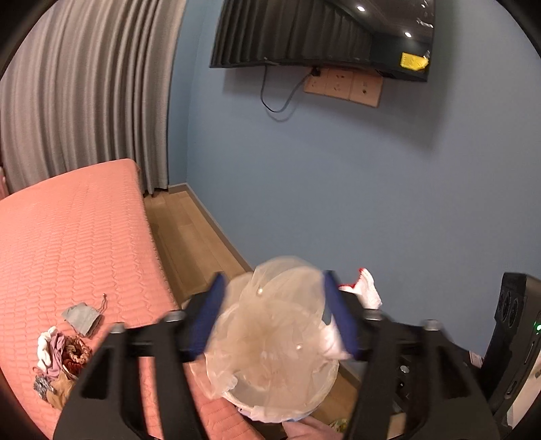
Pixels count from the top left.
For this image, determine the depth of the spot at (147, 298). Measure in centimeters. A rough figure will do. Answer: Its depth is about 36 centimeters.
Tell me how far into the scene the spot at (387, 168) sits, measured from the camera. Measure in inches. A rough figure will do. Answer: Depth: 18 inches.
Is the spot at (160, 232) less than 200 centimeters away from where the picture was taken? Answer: yes
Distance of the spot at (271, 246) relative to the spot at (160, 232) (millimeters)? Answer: It comes to 847 millimeters.
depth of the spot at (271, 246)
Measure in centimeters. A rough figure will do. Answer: It's 93 centimeters away.
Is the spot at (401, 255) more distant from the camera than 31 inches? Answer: no
